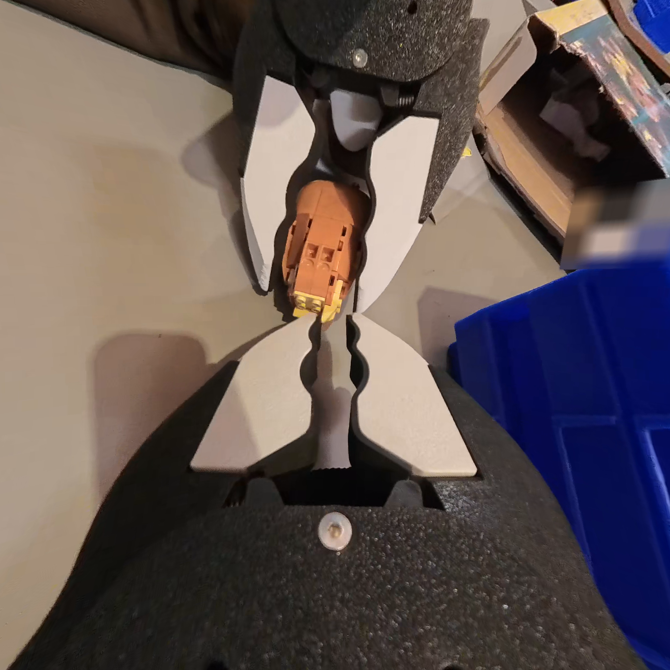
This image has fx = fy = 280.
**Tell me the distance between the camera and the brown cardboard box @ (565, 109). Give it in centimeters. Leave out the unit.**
38.5

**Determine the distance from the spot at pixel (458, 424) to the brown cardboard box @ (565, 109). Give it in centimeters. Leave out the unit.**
53.6

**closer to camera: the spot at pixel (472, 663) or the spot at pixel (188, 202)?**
spot at pixel (472, 663)

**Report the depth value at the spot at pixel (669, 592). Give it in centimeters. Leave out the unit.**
9.2

